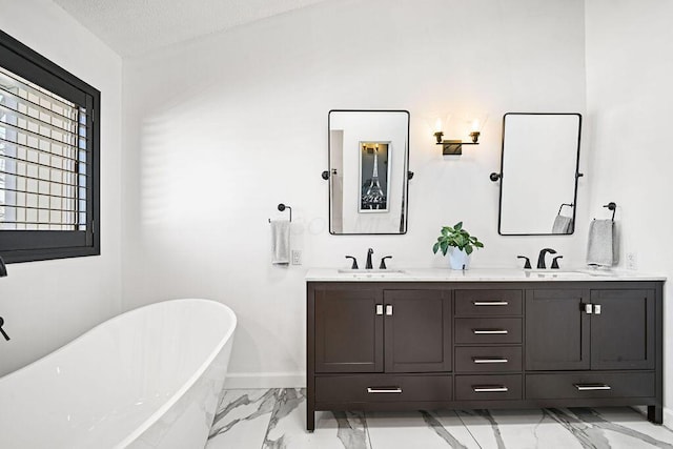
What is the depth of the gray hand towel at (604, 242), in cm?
292.6
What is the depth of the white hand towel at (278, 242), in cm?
305.5
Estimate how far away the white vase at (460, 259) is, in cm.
295.9
